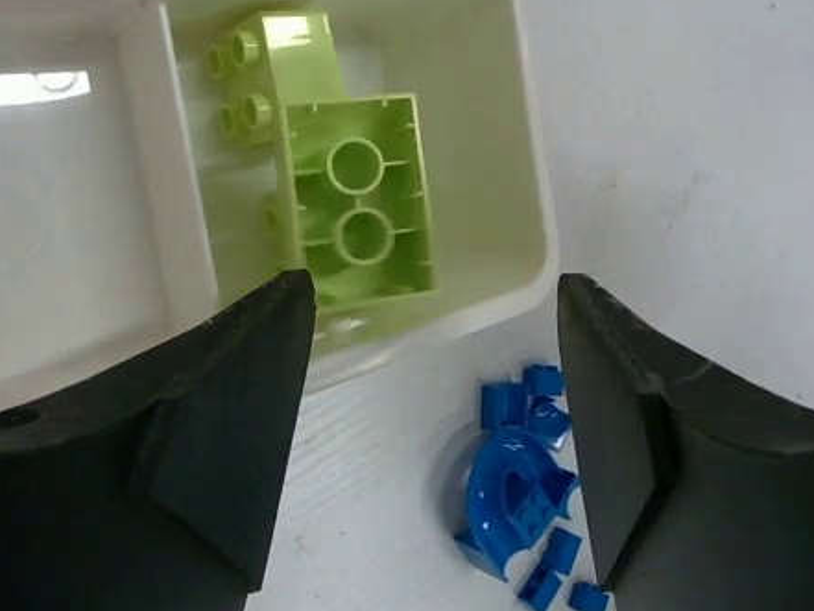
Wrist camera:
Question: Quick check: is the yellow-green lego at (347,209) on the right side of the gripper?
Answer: no

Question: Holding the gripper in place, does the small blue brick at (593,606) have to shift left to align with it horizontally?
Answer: yes

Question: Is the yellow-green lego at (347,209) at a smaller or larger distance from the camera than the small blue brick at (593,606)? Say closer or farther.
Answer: closer

